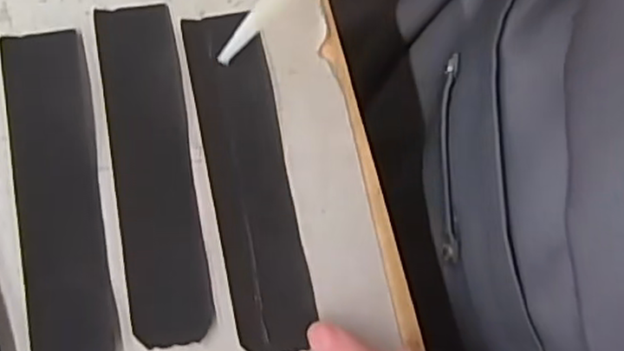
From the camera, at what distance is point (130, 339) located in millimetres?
258

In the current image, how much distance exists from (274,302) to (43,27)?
150 mm

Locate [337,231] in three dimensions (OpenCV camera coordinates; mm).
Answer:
(9, 23, 278)

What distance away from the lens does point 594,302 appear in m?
0.219

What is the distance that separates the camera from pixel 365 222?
0.921 feet

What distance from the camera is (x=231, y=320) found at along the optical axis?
26.4cm

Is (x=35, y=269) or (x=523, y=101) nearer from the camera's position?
(x=35, y=269)

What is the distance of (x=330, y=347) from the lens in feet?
0.835

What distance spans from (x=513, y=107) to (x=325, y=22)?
0.276ft

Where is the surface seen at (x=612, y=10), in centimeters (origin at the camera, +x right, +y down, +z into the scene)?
(8.7, -4.9, 21.1)

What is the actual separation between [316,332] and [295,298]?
0.017m

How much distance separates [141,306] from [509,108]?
0.554ft

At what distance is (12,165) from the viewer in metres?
0.262

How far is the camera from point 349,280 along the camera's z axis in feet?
0.906

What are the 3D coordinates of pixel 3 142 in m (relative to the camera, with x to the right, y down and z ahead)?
(-0.127, -0.013, 0.262)

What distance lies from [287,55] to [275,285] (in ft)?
0.314

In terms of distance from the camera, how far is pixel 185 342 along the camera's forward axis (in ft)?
0.853

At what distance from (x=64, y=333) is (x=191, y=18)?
0.139 m

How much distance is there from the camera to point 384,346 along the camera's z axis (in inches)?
10.65
